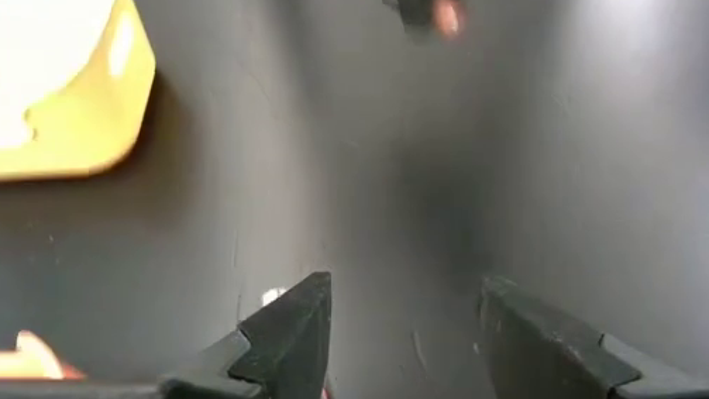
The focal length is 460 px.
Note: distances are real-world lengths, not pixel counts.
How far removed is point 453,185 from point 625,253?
0.083m

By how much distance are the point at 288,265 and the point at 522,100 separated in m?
0.154

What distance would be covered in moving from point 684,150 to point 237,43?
0.857 ft

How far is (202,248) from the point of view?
22.1 centimetres

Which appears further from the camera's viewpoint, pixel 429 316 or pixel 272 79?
pixel 272 79

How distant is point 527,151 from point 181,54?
8.58 inches

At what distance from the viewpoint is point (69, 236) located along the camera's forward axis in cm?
23.2

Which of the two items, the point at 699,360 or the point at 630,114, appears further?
the point at 630,114

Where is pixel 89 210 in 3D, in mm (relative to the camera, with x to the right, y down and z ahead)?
(-138, 6, 238)

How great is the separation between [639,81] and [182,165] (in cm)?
25.6

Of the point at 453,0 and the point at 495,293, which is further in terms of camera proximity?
the point at 453,0

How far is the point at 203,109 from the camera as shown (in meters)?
0.268

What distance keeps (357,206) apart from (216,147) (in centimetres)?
8.8

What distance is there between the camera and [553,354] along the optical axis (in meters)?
0.068

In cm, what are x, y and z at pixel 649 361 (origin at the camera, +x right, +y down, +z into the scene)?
(4.2, 2.3, 6.3)

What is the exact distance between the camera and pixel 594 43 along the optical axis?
0.884ft

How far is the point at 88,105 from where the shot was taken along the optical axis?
212 millimetres

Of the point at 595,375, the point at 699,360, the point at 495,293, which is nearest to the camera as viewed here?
the point at 595,375

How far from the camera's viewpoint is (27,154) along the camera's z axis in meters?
0.217

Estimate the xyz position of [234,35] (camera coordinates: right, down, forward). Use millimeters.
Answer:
(-77, -105, 298)

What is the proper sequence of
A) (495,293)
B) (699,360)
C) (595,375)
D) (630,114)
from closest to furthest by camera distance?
(595,375), (495,293), (699,360), (630,114)

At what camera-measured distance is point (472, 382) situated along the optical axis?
0.183 m

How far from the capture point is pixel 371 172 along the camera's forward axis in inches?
9.24
